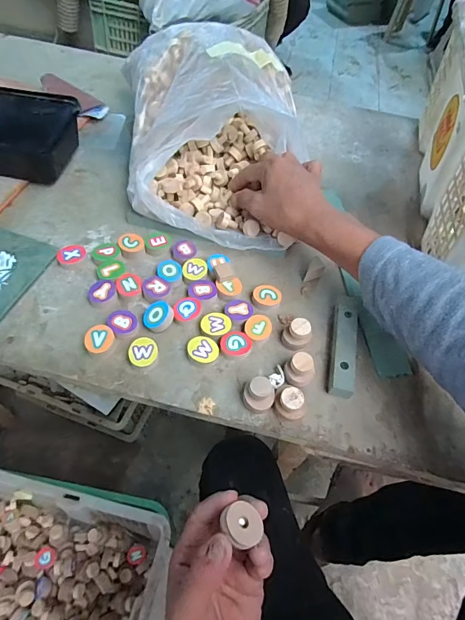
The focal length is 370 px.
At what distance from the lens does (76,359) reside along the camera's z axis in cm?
35.5

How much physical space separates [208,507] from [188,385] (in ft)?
0.344

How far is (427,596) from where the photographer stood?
36.27 inches

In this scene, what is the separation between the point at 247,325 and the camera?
0.379 m

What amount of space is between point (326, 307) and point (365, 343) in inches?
2.29

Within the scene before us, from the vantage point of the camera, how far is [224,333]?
373mm

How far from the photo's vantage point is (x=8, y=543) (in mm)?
616

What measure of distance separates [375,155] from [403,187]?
3.37 inches

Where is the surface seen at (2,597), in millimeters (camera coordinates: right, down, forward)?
(-348, 435, 566)

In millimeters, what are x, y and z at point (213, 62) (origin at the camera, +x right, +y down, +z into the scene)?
(-22, -281, 423)

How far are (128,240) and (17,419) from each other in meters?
0.893

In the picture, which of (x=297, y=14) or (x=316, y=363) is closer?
(x=316, y=363)

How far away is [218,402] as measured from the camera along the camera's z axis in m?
0.344

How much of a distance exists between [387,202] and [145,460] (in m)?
0.874

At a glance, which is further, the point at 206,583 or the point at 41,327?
the point at 41,327

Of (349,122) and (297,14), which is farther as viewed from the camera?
(297,14)

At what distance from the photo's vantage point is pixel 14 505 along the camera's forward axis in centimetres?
65.5

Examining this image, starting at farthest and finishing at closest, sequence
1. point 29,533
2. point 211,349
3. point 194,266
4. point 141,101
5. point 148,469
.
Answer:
1. point 148,469
2. point 29,533
3. point 141,101
4. point 194,266
5. point 211,349

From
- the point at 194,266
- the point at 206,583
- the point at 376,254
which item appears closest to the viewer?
the point at 206,583

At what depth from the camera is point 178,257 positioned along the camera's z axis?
1.389 feet

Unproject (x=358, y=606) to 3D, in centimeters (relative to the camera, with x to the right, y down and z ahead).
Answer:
(30.2, 70.9, 89.6)

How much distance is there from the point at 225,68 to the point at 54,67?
1.418 ft

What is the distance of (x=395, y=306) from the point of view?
0.318 meters
